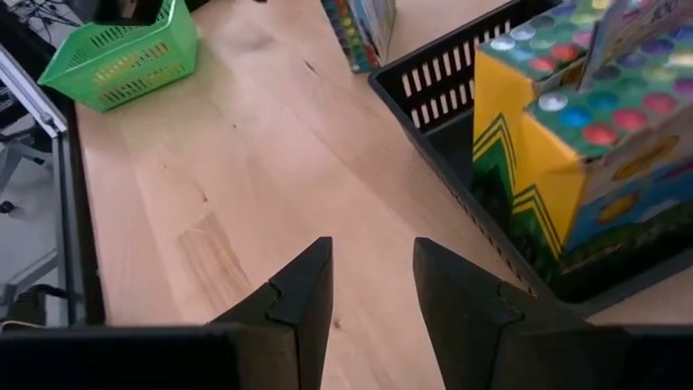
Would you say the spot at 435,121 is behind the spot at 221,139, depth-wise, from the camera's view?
Nope.
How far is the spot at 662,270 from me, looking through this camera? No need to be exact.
11 centimetres.
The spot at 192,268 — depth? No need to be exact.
23 centimetres.
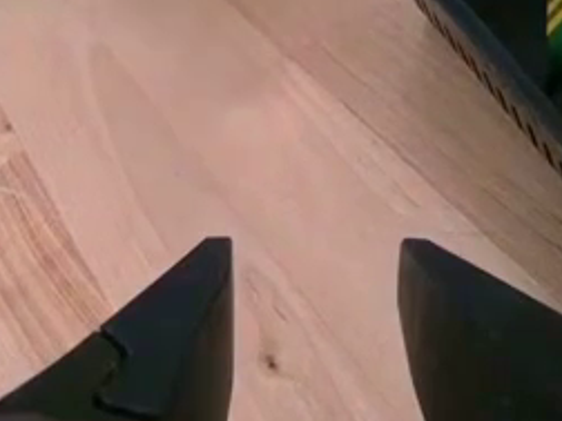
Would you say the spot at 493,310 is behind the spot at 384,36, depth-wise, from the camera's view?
Nope.
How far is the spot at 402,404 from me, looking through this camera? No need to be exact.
18 centimetres.
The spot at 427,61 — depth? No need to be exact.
23 centimetres.
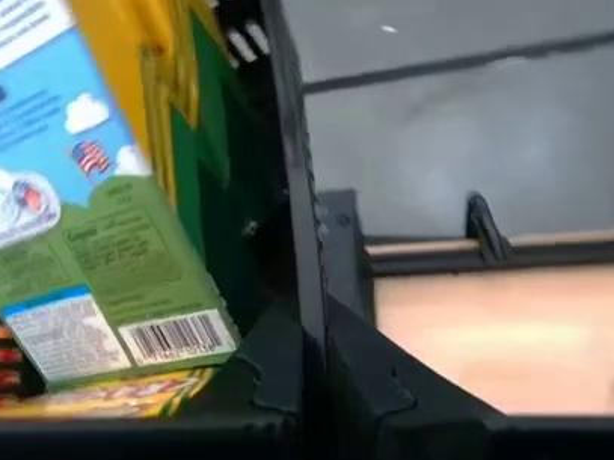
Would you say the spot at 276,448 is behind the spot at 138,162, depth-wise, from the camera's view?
Nope.
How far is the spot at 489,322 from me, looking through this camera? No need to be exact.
46 centimetres.
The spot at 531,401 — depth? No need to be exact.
42 centimetres.
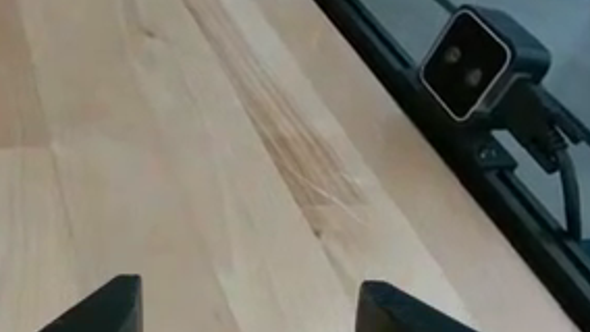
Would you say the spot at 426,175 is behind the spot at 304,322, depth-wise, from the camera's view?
Yep.
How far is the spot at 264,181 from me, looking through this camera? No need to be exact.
29 centimetres.
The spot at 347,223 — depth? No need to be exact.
29 centimetres.
